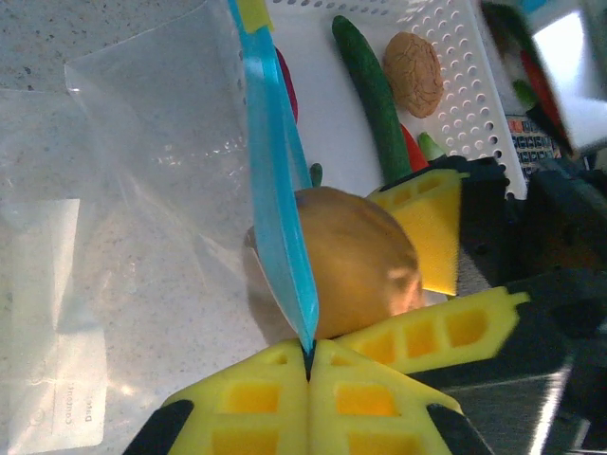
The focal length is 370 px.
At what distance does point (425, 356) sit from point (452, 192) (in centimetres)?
7.5

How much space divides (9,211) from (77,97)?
0.086 meters

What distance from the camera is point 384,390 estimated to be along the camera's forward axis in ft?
0.226

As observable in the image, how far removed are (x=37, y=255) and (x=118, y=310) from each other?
0.057 meters

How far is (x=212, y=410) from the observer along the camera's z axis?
0.202ft

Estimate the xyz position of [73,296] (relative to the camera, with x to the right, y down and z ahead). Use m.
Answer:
(-0.141, 0.043, 0.225)

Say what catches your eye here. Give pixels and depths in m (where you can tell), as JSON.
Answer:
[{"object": "light-blue zipper", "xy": [276, 161]}, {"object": "dark-green cucumber", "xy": [376, 94], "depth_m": 0.347}]

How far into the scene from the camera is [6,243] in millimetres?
212

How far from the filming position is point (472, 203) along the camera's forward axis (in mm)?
142

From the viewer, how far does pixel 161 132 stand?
0.269m

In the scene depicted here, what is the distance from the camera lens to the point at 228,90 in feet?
0.989

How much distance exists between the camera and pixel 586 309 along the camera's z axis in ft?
0.253

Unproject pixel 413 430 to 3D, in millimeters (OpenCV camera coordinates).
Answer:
(17, 31, 56)

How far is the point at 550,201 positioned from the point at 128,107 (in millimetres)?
260

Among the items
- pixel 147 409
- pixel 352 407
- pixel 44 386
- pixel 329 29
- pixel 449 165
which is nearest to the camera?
pixel 352 407

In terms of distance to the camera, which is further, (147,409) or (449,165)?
(147,409)

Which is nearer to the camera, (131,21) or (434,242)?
(434,242)

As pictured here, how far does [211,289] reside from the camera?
269 mm
